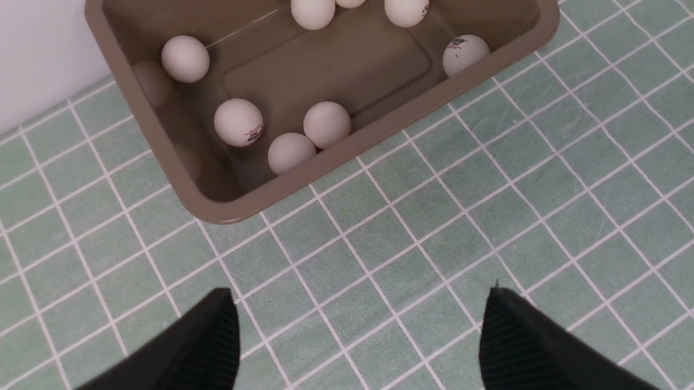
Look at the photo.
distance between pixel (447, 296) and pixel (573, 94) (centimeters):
21.7
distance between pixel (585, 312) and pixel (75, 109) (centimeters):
47.5
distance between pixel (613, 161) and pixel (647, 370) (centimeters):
16.9
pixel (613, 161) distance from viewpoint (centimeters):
41.9
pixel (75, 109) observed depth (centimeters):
45.5
